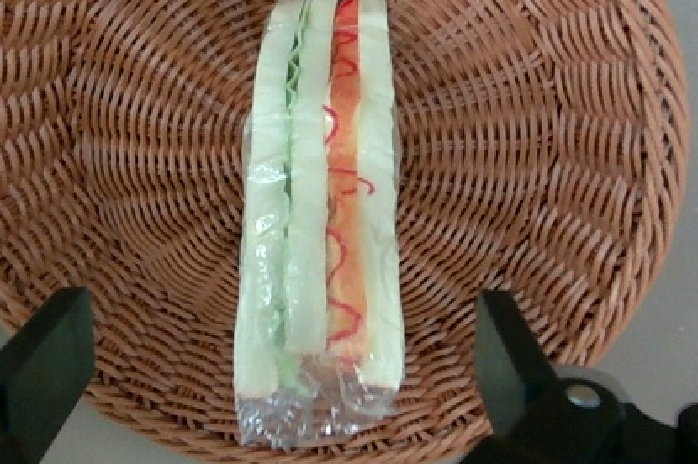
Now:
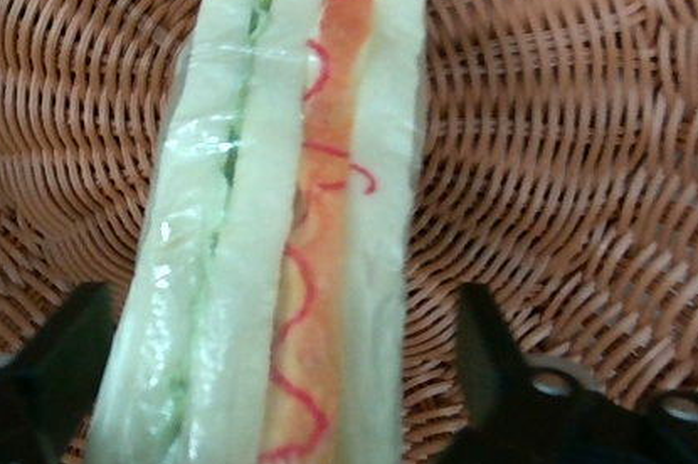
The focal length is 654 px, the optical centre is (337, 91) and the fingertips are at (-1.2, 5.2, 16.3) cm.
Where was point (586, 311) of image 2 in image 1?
[532, 267]
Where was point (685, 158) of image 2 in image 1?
[581, 153]
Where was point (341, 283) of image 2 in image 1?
[360, 243]
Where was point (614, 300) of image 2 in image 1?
[549, 255]
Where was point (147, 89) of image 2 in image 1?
[211, 145]
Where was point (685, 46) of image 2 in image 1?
[569, 77]
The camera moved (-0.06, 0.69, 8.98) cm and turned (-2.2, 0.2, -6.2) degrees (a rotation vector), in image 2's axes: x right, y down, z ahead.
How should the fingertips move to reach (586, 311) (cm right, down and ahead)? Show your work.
In image 1: (532, 267)
Lens distortion: small
Without the rotation = (532, 267) rotated by (2.2, -0.2, 6.2) degrees = (509, 260)
Shift in x = 509 − 586 = -77 px
Pixels from centre = 509 − 337 = 172 px
Depth = (focal length × move right − pixels from centre × move ahead) ÷ shift = (654 × (-0.06) − 172 × 8.98) ÷ (-77) = (-39.24 − 1544.56) ÷ (-77) = -1583.8 ÷ (-77) = 20.6 cm
Right of the camera = (x − centre x) × depth ÷ focal length = (586 − 337) × 20.6 ÷ 654 = 7.8 cm
Down from the camera = (y − centre y) × depth ÷ focal length = (311 − 91) × 20.6 ÷ 654 = 6.9 cm
Offset = (right, down, depth) − fingertips = (7.8, 6.9, 20.6) − (-1.2, 5.2, 16.3) = (9.0, 1.7, 4.3) cm
Would the fingertips close on that exact spot? no
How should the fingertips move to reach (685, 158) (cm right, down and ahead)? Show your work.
In image 1: (581, 153)
Lens distortion: small
Without the rotation = (581, 153) rotated by (2.2, -0.2, 6.2) degrees = (571, 153)
Shift in x = 571 − 685 = -114 px
Pixels from centre = 571 − 337 = 234 px
Depth = (focal length × move right − pixels from centre × move ahead) ÷ shift = (654 × (-0.06) − 234 × 8.98) ÷ (-114) = (-39.24 − 2101.32) ÷ (-114) = -2140.56 ÷ (-114) = 18.8 cm
Right of the camera = (x − centre x) × depth ÷ focal length = (685 − 337) × 18.8 ÷ 654 = 10.0 cm
Down from the camera = (y − centre y) × depth ÷ focal length = (158 − 91) × 18.8 ÷ 654 = 1.9 cm
Offset = (right, down, depth) − fingertips = (10.0, 1.9, 18.8) − (-1.2, 5.2, 16.3) = (11.2, -3.3, 2.5) cm
Would the fingertips close on that exact spot? no
